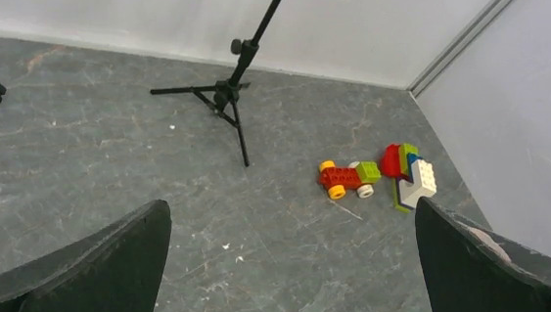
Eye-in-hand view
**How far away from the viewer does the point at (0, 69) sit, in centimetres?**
In camera coordinates, the point at (0, 69) has a depth of 57.4 cm.

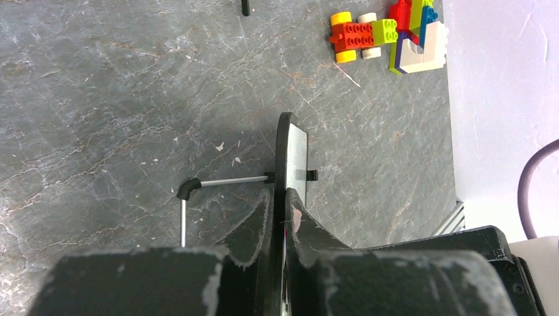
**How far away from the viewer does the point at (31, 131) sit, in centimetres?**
In camera coordinates, the point at (31, 131) has a depth of 19.9 cm.

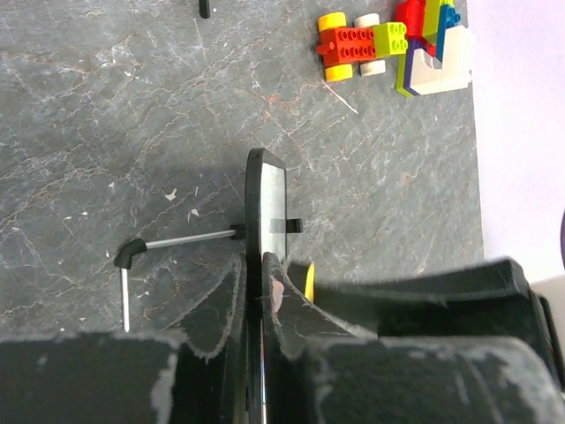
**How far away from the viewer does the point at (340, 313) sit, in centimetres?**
In camera coordinates, the point at (340, 313) has a depth of 23.3 cm.

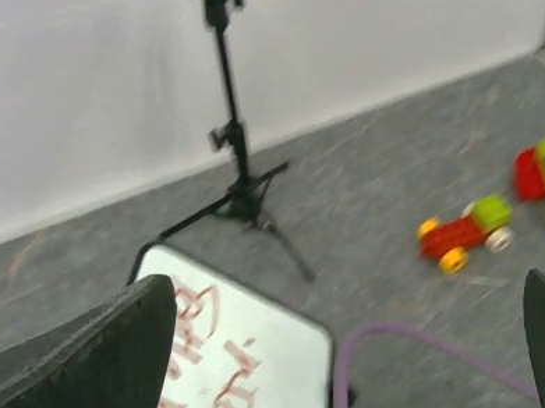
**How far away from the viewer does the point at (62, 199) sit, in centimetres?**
In camera coordinates, the point at (62, 199) has a depth of 76.5 cm.

